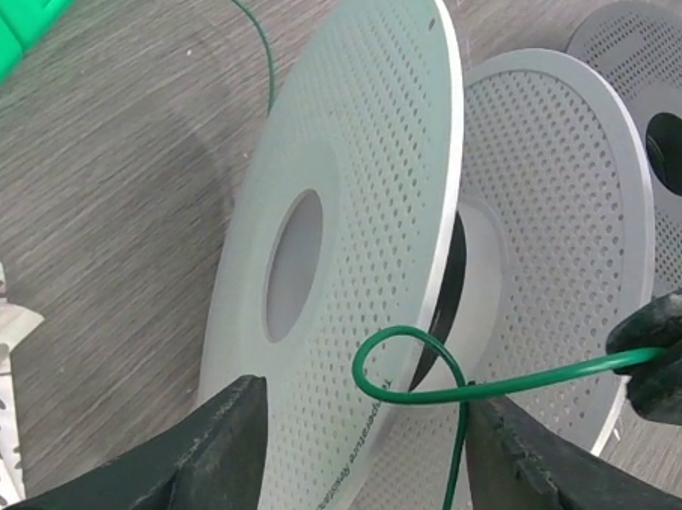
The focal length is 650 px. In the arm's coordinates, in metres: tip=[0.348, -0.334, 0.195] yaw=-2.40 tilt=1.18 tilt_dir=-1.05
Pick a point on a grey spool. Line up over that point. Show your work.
Grey spool: pixel (655, 57)
Going straight down, the gripper lands at: (363, 394)
Gap right in the image ~ 0.252 m
Gap up in the image ~ 0.238 m
Image right, in the arm's axes = (cos(yaw), sin(yaw)) = (cos(-2.40), sin(-2.40)) = (-0.737, -0.675)
Image up, in the arm's axes = (-sin(yaw), cos(yaw)) = (0.675, -0.737)
Move = gap right * image right + gap up * image up = 0.252 * (-0.737, -0.675) + 0.238 * (0.675, -0.737) = (-0.025, -0.346) m
Target = tip + move = (0.348, -0.334) + (-0.025, -0.346) = (0.323, -0.680) m
Distance to move = sqrt((-0.025)**2 + (-0.346)**2) = 0.347 m
Lined up to begin with (within 0.02 m)? 0.347 >= 0.02, so no
